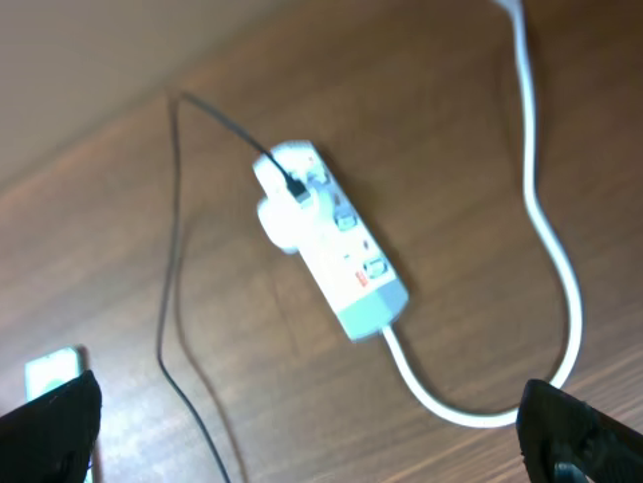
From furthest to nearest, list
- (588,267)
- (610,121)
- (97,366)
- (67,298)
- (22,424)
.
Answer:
1. (67,298)
2. (97,366)
3. (610,121)
4. (588,267)
5. (22,424)

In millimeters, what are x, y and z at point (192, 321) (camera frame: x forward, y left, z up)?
(449, 135, -83)

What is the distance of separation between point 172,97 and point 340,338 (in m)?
0.369

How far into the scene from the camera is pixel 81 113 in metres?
0.527

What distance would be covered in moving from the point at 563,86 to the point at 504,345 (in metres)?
0.262

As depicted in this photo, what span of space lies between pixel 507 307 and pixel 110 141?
497 mm

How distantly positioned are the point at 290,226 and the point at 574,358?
263 mm

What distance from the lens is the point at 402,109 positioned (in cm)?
46.6

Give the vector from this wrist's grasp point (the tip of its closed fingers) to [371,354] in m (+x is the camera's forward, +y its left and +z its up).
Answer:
(0.304, -0.049, -0.069)

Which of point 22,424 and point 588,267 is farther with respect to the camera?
point 588,267

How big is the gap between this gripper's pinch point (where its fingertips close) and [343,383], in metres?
0.318

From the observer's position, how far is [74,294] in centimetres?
49.1

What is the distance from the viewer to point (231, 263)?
1.503 feet

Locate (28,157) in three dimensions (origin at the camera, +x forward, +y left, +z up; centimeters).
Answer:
(54.4, 37.7, 10.8)

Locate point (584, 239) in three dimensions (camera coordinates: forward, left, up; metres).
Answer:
(0.388, -0.232, 0.002)

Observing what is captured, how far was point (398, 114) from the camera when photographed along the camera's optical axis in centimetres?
46.5

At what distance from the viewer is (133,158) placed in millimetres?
529

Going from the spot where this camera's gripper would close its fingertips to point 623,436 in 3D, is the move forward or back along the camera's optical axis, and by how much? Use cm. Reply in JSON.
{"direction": "back", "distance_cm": 2.6}

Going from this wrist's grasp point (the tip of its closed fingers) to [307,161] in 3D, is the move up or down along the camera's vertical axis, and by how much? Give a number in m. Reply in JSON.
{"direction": "up", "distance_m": 0.116}

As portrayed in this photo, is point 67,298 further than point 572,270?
Yes

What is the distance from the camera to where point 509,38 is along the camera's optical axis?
0.463 m

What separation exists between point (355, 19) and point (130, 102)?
0.987 ft

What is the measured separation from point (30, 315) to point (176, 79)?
0.337 m

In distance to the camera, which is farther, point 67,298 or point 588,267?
point 67,298

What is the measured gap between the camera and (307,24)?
0.529 metres

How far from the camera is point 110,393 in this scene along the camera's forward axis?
0.445m

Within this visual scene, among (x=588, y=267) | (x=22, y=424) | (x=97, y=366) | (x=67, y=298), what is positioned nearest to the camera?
(x=22, y=424)
